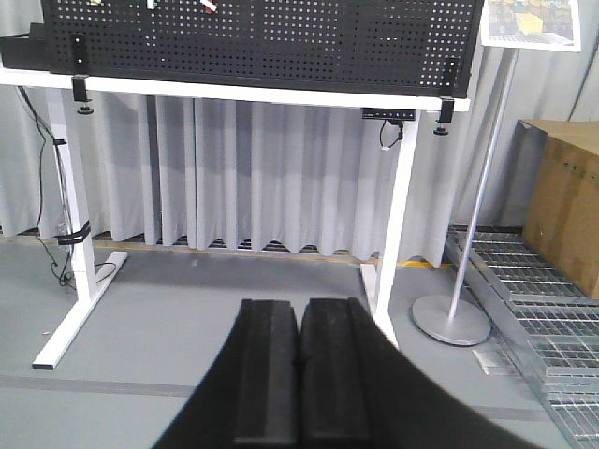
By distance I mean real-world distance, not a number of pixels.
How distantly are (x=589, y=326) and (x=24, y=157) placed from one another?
7.031 ft

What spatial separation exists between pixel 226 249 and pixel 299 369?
196.6 cm

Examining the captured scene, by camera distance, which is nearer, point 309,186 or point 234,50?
point 234,50

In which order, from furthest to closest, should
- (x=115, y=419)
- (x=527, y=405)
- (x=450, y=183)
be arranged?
(x=450, y=183)
(x=527, y=405)
(x=115, y=419)

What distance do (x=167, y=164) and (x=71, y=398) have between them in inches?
36.45

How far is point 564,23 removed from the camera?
49.24 inches

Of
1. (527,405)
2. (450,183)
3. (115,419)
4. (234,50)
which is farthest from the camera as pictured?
(450,183)

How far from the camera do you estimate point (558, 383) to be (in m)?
1.311

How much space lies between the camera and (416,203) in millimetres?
1969

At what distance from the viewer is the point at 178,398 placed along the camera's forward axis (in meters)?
1.267

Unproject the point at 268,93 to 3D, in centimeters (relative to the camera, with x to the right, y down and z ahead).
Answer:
(-7.1, -28.2, 109.2)

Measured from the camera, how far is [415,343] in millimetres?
1560

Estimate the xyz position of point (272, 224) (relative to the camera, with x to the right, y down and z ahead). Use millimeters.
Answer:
(-112, 53, 2016)

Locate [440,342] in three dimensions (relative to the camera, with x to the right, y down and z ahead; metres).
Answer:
(0.478, 0.441, 1.569)

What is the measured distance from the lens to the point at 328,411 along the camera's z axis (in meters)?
0.077

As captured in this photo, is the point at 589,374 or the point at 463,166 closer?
the point at 589,374

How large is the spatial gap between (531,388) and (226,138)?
134.3 centimetres

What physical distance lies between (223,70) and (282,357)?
3.521ft

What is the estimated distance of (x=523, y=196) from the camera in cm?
211.5

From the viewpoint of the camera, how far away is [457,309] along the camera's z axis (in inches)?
67.06

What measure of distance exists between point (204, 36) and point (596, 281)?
53.76 inches

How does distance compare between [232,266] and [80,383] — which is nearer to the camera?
[80,383]

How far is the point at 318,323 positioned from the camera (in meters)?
0.103
